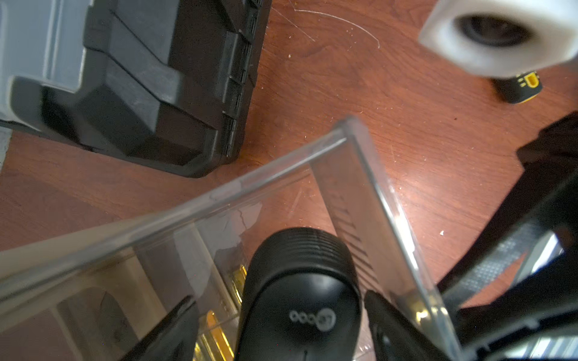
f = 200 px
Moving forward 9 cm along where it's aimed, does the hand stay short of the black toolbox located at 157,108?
no

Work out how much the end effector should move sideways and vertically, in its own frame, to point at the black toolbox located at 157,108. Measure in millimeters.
left 69 mm, up 74 mm

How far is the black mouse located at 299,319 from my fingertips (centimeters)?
1.2 cm

